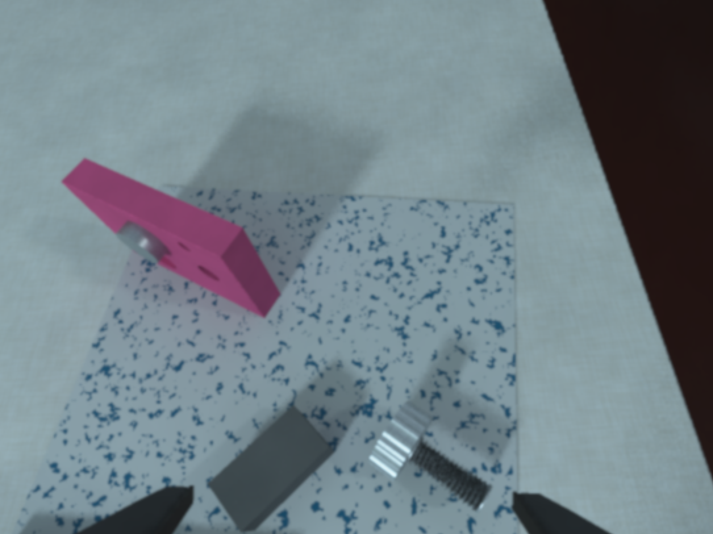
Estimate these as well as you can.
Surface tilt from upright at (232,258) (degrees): 0°
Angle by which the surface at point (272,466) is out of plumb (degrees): 90°
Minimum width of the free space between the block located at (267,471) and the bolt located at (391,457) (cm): 2.2 centimetres
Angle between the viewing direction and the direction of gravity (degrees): 30°
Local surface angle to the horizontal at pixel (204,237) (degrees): 0°
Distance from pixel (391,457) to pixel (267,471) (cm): 6.5 centimetres
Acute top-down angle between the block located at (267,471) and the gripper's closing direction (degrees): 44°
